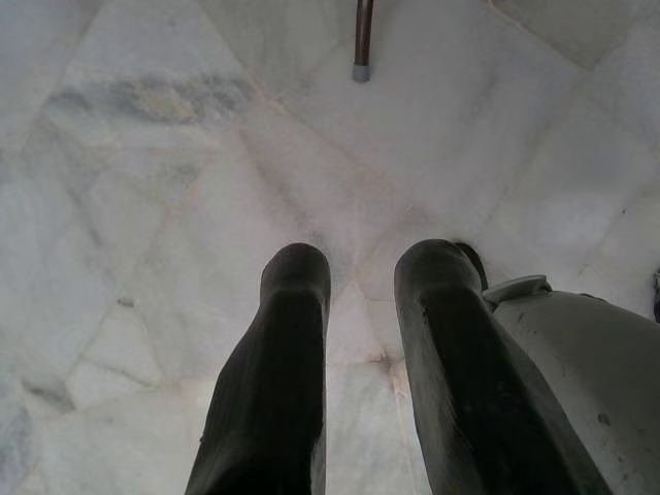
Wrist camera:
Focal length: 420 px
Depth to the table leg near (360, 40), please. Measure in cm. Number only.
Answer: 55.2
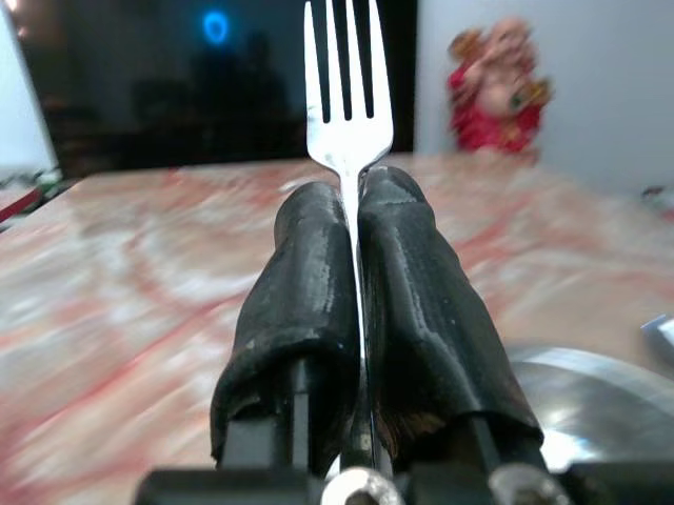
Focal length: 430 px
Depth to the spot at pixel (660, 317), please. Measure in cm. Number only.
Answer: 31.8
